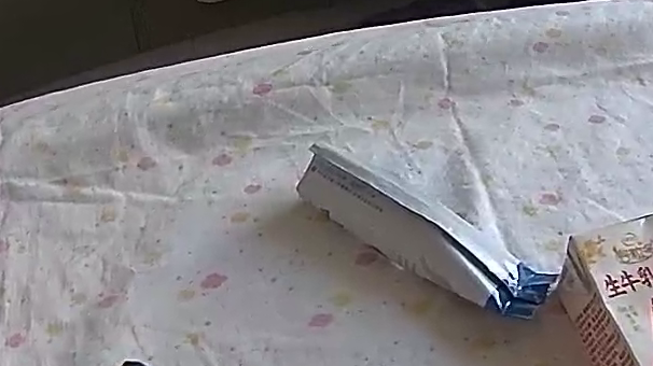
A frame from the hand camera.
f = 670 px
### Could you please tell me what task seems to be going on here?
It may be picking up or sorting packages on a table, though no action is clearly visible.

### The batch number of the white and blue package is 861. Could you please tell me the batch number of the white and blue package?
861

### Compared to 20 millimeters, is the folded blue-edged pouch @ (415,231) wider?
Yes

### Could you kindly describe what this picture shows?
A white and blue package lies on a wrinkled pale cloth with pink and yellow spots, with part of a printed carton at the right edge.

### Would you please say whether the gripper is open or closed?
Can't tell; it isn't clearly visible.

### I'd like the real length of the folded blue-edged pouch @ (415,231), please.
About 123 millimeters

